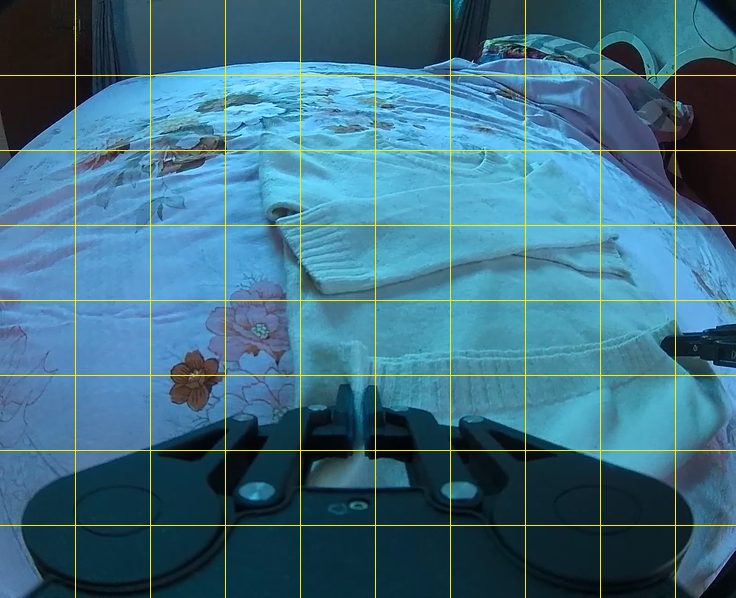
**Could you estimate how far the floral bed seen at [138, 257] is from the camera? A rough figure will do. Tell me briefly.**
Looks like 0.22 m.

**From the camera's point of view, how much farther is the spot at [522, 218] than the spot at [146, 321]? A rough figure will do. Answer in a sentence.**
My estimate is 0.12 m.

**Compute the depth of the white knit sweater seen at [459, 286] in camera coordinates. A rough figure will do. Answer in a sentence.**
The white knit sweater seen at [459, 286] sits about 0.23 m away.

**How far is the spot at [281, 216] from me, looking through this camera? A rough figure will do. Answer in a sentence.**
The spot at [281, 216] sits about 0.25 m away.

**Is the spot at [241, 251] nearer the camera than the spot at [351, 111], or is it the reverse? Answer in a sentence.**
The spot at [241, 251] is the nearer one.

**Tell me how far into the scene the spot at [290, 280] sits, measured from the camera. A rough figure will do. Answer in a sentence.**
The depth is 0.21 m.

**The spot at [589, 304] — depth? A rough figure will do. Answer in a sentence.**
The camera is 0.24 m from the spot at [589, 304].

